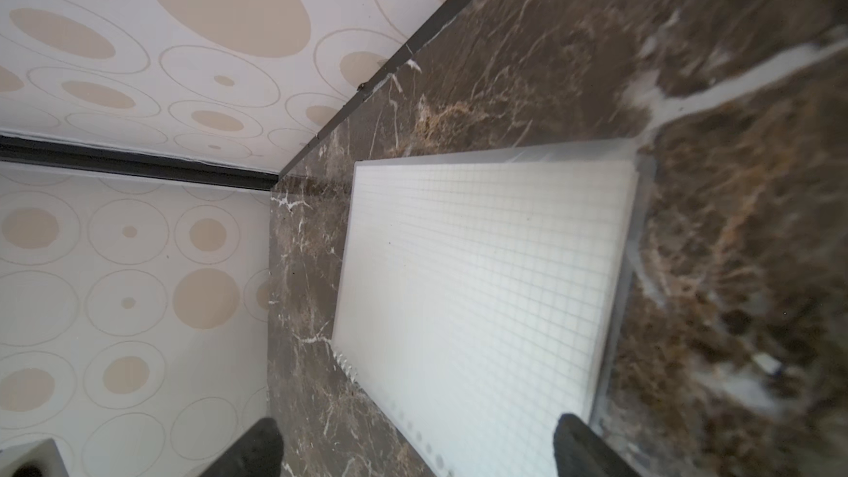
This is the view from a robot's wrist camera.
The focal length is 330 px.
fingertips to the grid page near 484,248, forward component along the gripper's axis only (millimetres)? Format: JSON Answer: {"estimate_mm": 74}
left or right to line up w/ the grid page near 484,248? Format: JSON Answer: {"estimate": "right"}
